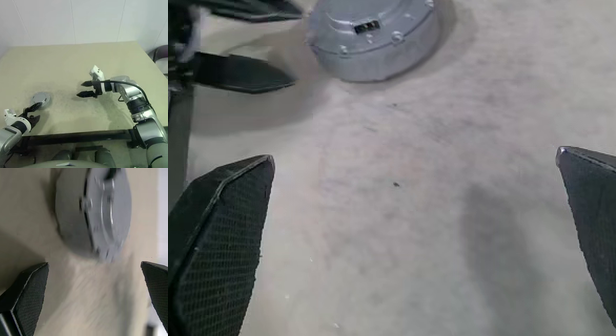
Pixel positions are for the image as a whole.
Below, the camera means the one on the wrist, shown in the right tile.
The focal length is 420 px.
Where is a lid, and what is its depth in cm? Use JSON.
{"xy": [370, 14], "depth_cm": 25.8}
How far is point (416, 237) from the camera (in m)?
0.203
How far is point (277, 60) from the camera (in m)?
0.326
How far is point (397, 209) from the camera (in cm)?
21.6
